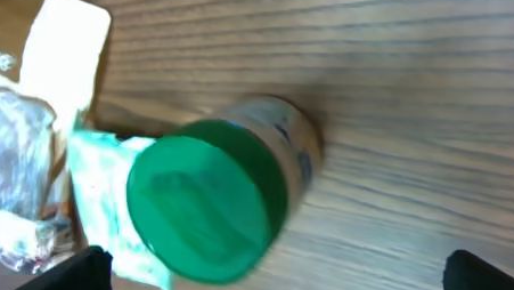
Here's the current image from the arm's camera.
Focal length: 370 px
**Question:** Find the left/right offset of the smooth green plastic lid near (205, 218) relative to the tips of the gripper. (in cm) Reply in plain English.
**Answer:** The TCP must translate sideways to align with the smooth green plastic lid near (205, 218), by 3 centimetres left.

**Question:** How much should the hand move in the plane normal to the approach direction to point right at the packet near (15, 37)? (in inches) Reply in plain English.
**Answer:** To line the gripper up with the packet near (15, 37) in its own frame, it should move 7 inches left and 1 inch up.

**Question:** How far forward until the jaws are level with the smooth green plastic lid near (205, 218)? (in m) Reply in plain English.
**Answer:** Depth-wise, along the approach, the smooth green plastic lid near (205, 218) lies in front of the fingers by 0.04 metres.

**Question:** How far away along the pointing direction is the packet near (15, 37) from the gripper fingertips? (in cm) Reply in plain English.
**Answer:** The gripper's remaining advance to be level with the packet near (15, 37) is 16 centimetres.

